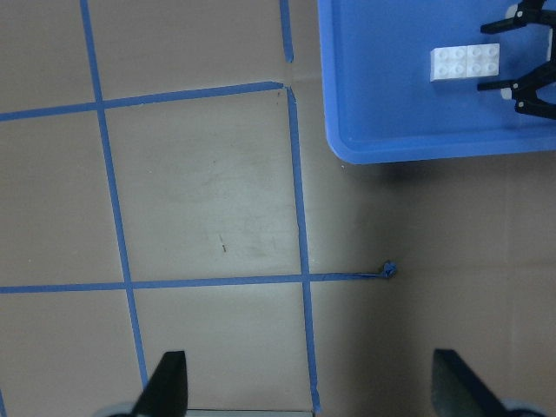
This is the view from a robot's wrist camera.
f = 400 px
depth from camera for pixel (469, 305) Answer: 49.3 cm
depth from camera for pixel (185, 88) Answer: 49.1 cm
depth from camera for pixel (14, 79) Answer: 51.8 cm
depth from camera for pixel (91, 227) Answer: 54.3 cm
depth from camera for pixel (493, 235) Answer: 47.3 cm
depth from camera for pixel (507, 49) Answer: 43.4 cm
